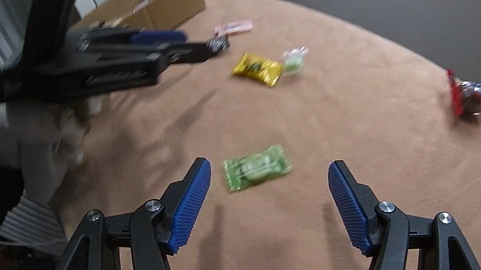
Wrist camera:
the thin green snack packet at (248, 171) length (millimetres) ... 48
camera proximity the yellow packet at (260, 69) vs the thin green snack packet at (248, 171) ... thin green snack packet
